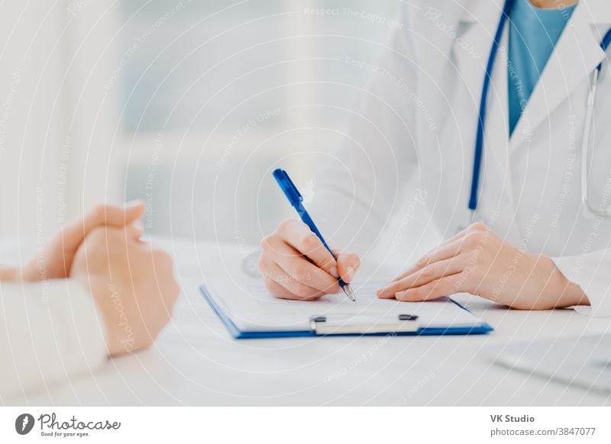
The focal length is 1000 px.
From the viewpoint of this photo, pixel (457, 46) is 127 centimeters away.
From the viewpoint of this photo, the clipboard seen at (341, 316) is 88 centimeters away.
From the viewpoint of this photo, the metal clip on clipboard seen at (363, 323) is 86 centimeters away.
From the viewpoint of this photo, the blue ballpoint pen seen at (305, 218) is 100 centimeters away.
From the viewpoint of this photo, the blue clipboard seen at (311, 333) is 85 centimeters away.
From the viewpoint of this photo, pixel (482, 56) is 126 centimeters away.
